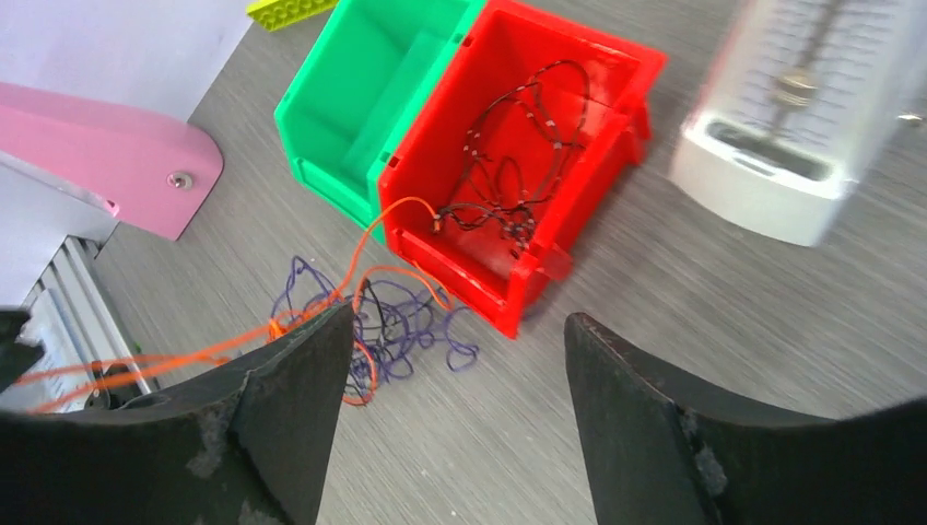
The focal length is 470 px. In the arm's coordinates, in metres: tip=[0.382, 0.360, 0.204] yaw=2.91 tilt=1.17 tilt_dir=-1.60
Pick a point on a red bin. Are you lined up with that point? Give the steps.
Red bin: pixel (509, 26)
Going straight down, the gripper lands at: (575, 351)
Gap right in the image ~ -0.016 m
Gap up in the image ~ 0.197 m
Image right, in the arm's axes = (cos(yaw), sin(yaw)) = (cos(2.91), sin(2.91)) = (-0.973, 0.230)
Image up, in the arm's axes = (-sin(yaw), cos(yaw)) = (-0.230, -0.973)
Move = gap right * image right + gap up * image up = -0.016 * (-0.973, 0.230) + 0.197 * (-0.230, -0.973) = (-0.030, -0.195) m
Goal = tip + move = (0.382, 0.360) + (-0.030, -0.195) = (0.352, 0.165) m
Distance to move = sqrt((-0.030)**2 + (-0.195)**2) = 0.197 m
Lined up (within 0.02 m)? 0.197 >= 0.02, so no
